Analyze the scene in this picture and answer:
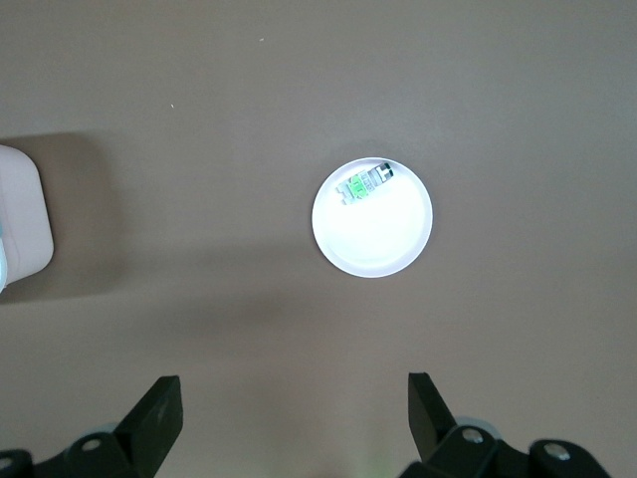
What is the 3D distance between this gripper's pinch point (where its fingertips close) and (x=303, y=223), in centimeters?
45.3

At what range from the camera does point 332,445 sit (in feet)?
2.177

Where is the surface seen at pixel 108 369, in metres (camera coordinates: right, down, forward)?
(-0.357, 0.218, 0.643)

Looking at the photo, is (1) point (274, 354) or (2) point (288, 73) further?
(1) point (274, 354)

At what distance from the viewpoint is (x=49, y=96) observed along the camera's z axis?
22.81 inches

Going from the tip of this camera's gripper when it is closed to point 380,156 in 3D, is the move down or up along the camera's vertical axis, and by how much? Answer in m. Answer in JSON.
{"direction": "up", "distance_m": 0.188}

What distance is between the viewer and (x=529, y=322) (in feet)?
2.069

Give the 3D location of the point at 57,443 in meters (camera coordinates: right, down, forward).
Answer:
(-0.458, 0.353, 0.663)

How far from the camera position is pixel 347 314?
629 millimetres

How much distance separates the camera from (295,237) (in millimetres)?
611

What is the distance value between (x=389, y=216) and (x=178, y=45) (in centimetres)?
40.9

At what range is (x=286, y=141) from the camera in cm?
58.9

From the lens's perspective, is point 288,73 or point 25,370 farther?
point 25,370

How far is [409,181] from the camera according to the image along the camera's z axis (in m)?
0.590

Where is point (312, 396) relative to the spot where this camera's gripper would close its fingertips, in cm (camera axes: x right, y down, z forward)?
(-0.4, 20.5, 48.6)

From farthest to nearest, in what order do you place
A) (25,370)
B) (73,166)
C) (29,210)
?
1. (25,370)
2. (73,166)
3. (29,210)

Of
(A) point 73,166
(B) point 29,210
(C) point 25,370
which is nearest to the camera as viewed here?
(B) point 29,210

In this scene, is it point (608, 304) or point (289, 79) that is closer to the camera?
point (289, 79)

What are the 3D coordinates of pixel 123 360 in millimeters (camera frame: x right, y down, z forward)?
(-330, 202, 641)

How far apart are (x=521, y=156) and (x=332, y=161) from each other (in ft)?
0.956

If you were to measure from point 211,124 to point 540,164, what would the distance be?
51.2 centimetres

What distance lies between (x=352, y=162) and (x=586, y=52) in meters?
0.386

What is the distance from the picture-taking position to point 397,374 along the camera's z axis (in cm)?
64.4

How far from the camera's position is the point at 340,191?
58.5 centimetres

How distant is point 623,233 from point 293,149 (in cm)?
54.1

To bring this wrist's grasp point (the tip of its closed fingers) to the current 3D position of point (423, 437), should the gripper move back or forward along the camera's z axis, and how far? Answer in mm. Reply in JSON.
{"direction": "back", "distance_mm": 35}

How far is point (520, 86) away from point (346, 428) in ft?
2.028
